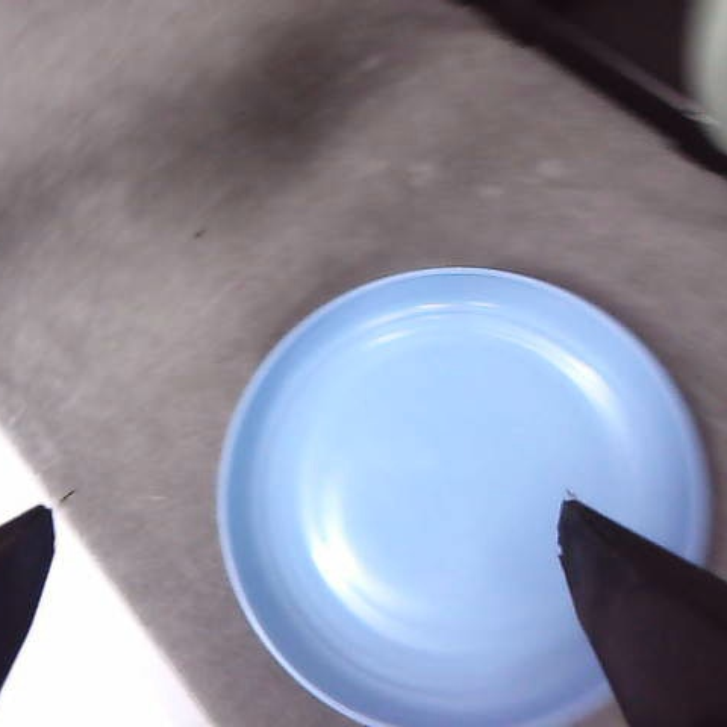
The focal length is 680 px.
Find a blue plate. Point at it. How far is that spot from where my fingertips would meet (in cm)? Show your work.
Where the fingertips would meet: pixel (311, 525), depth ≈ 12.3 cm
Blue plate: pixel (412, 435), depth ≈ 31.4 cm
Ahead = object depth - fingertip depth = 31.4 - 12.3 = 19.1 cm
Right of the fingertips ≈ 4.8 cm
Down from the fingertips ≈ 0.4 cm
Distance = sqrt(ahead^2 + right^2 + down^2) = sqrt(19.1^2 + 4.8^2 + 0.4^2) = 19.7 cm
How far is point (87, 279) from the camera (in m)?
0.396
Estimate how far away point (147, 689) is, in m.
0.321
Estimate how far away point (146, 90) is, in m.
0.427
